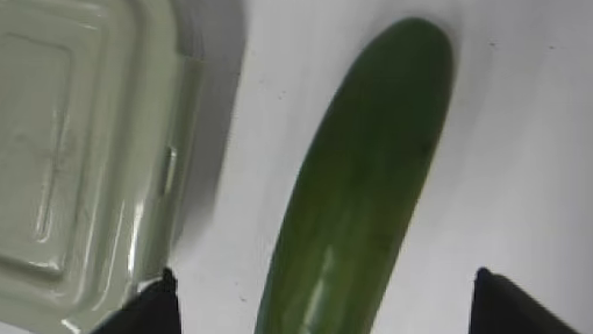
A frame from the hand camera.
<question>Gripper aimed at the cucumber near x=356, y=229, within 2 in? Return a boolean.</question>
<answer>true</answer>
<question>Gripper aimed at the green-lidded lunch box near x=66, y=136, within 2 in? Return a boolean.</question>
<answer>false</answer>
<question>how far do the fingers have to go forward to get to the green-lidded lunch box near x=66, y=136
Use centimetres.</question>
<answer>That'd be 11.2 cm.</answer>
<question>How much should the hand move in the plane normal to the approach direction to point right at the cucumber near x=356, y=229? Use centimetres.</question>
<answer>The gripper should go 1.4 cm right and 2.9 cm down.</answer>
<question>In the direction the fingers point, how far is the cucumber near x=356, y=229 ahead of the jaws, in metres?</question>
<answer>About 0.095 m.</answer>
